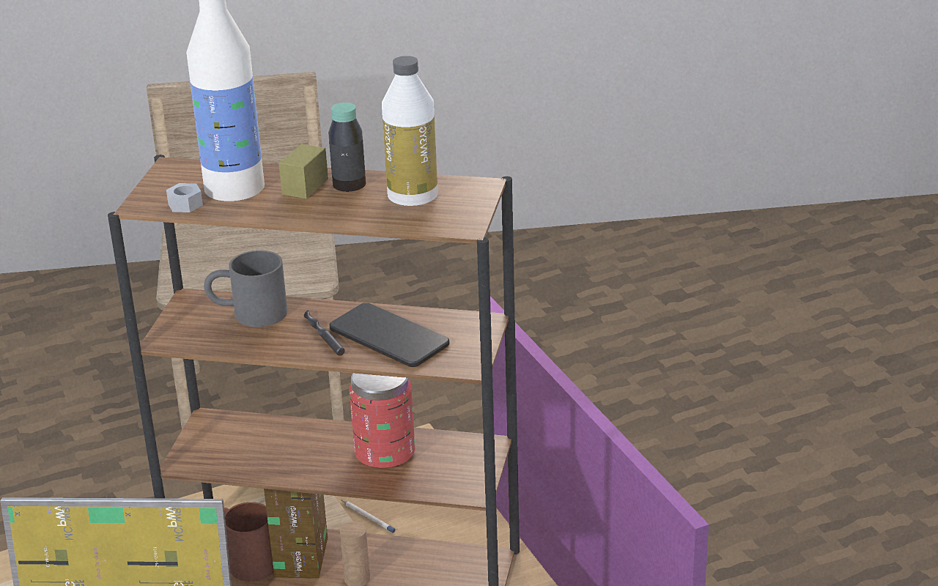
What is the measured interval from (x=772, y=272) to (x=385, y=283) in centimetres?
115.0

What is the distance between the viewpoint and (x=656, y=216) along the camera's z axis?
202.73 inches

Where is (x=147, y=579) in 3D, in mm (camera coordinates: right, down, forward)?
(-441, 394, 2239)

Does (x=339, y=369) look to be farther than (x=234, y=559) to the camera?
No

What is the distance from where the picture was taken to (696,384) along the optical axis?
14.270 feet

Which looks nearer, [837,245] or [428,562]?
[428,562]

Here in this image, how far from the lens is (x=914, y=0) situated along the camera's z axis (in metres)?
4.873

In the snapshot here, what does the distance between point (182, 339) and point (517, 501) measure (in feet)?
1.762

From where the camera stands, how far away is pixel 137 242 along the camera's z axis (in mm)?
4981

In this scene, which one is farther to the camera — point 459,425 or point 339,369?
point 459,425

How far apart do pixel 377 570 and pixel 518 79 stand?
2730 mm

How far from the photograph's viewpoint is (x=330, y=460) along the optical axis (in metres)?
2.235

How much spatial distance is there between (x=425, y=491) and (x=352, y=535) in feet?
0.533

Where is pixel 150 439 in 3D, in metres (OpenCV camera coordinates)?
(-0.426, 0.196, 2.182)

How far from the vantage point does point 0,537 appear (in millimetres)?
3895

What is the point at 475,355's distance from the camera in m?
2.081

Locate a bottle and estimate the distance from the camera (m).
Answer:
(409, 137), 1.959 m

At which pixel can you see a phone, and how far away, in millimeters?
(389, 334), 2116 millimeters

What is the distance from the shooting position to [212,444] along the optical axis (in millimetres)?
2275
